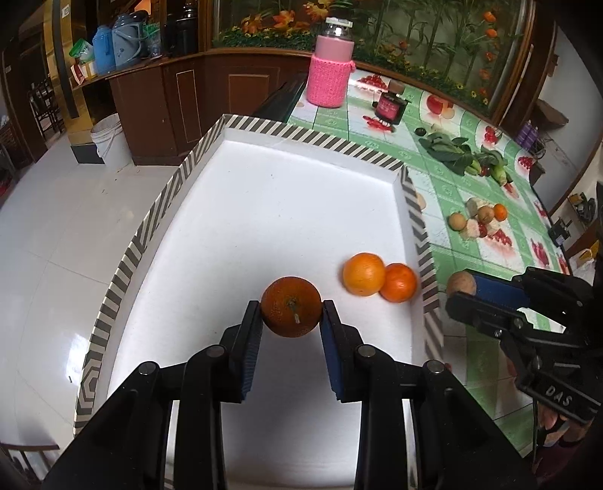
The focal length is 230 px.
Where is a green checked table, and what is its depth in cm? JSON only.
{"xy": [445, 189], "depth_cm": 29.4}
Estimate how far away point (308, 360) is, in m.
0.146
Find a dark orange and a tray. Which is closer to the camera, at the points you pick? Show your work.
Dark orange: at (291, 311), depth ≈ 10.6 cm
Tray: at (264, 196), depth ≈ 21.8 cm
Depths: 10.6 < 21.8
Closer to the camera: dark orange
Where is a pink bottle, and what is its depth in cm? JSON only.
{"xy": [330, 64], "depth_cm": 30.9}
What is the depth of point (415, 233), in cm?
20.2
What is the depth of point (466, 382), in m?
0.141
